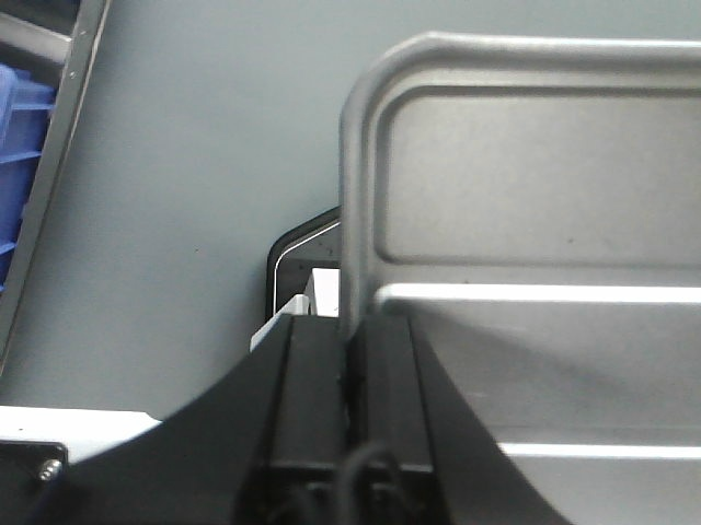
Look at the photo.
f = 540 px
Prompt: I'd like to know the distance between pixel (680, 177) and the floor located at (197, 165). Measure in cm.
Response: 93 cm.

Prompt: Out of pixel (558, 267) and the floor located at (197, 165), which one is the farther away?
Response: The floor located at (197, 165).

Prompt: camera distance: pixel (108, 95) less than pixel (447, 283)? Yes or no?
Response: No.

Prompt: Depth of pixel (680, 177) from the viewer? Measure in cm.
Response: 13 cm.

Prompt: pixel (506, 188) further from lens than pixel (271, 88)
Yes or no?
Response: No.

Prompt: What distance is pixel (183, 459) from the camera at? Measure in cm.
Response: 7 cm.

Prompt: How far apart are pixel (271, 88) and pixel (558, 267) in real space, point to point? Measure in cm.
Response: 90 cm.

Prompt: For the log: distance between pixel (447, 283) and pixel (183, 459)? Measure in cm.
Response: 8 cm.

